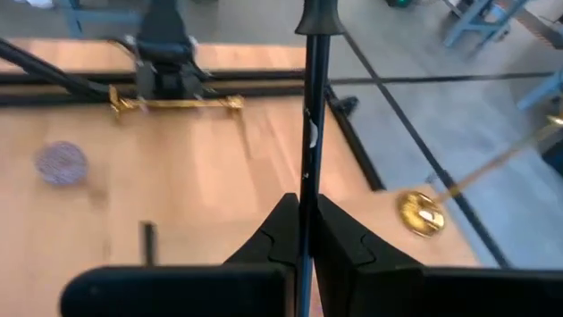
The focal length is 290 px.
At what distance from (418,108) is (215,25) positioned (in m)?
1.69

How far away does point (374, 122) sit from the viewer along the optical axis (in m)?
2.01

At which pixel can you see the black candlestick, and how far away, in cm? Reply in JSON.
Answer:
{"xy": [311, 132], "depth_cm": 8.4}

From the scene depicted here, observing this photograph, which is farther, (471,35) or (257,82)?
(471,35)

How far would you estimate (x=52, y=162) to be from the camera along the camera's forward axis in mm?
430

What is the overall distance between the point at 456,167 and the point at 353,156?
1660mm

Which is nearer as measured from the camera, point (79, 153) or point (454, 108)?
point (79, 153)

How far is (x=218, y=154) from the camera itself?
0.56 meters

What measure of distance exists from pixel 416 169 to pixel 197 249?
5.951 ft

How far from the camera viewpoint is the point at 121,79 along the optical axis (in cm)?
58.0

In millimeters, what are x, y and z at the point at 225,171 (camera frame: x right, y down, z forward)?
(-104, 23, 539)

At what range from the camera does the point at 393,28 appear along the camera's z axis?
114.86 inches

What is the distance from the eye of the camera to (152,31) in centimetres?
46.9

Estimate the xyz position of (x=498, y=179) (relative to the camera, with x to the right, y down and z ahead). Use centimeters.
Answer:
(148.8, 14.1, 198.4)

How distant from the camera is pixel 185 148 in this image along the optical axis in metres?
0.54

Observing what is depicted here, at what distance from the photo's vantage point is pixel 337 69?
89.85 inches

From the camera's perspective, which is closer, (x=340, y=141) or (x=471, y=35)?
(x=340, y=141)

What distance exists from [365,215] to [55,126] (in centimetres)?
53.9
